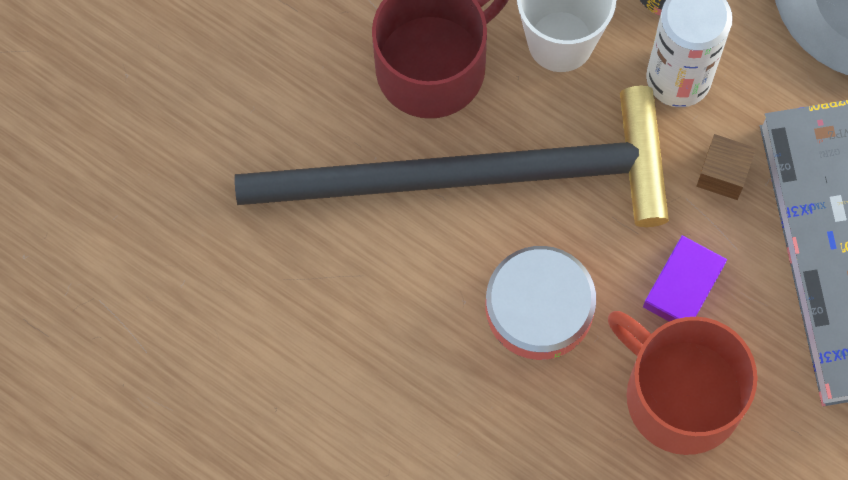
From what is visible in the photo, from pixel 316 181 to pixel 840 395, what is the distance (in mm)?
438

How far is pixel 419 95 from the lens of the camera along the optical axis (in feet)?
5.41

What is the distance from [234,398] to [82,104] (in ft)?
0.91

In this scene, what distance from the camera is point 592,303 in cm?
162.0

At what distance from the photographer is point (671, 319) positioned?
5.379 feet

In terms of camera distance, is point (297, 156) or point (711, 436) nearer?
point (711, 436)

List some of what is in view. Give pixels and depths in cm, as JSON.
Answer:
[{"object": "mug", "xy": [687, 381], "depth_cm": 163.2}, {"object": "cube", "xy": [726, 167], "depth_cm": 164.8}]

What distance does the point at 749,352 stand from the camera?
61.61 inches

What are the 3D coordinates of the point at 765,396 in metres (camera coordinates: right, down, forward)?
(0.265, 0.121, 1.632)

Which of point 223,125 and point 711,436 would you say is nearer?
point 711,436

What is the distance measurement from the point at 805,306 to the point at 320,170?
15.53 inches

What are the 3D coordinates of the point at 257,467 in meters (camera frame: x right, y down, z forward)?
(-0.128, 0.175, 1.621)

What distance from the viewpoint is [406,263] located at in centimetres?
166.6

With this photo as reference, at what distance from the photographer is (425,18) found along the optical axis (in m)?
1.72

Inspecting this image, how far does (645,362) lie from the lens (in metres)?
1.64

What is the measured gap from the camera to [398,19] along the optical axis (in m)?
1.70

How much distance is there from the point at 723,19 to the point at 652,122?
12.6 cm
